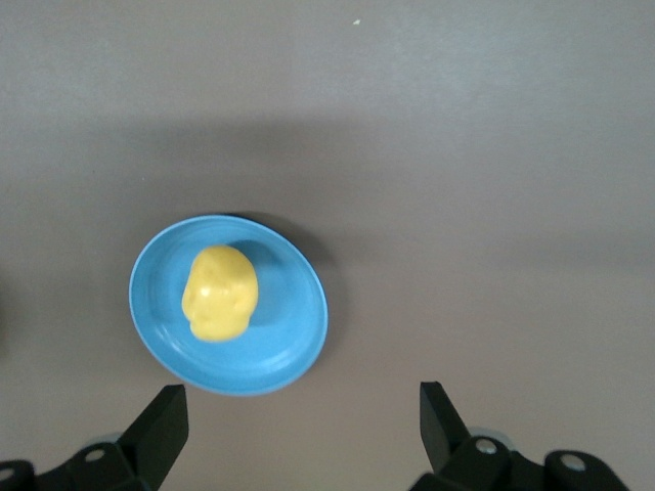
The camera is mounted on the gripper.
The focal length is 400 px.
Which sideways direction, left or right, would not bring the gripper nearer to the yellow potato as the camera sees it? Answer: right
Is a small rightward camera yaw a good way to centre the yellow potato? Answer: no
